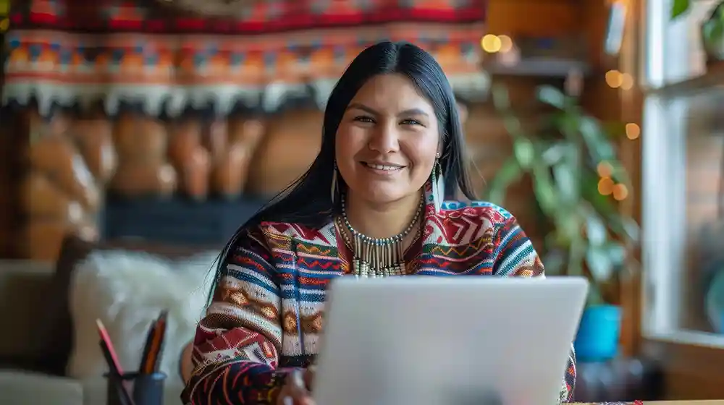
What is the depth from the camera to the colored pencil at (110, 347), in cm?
152.2
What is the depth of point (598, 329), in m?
2.799
